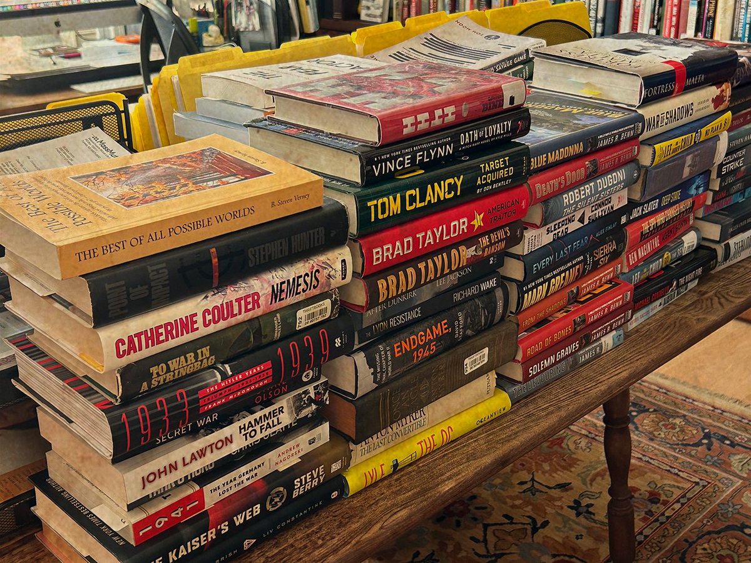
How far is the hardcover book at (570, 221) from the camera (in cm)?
95.9
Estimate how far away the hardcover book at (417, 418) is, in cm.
84.2
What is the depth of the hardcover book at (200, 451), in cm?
64.6
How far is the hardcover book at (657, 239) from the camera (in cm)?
111.9
